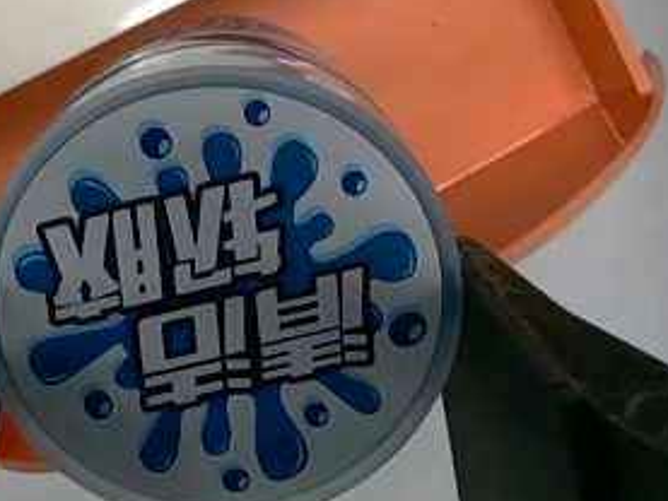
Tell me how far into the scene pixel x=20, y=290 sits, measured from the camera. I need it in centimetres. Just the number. 11.7
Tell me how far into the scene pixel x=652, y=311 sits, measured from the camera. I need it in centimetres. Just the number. 48.3
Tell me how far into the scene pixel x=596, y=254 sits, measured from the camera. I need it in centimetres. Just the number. 47.1
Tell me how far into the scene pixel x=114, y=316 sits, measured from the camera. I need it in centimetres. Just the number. 12.0
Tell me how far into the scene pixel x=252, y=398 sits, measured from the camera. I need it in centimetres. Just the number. 12.7
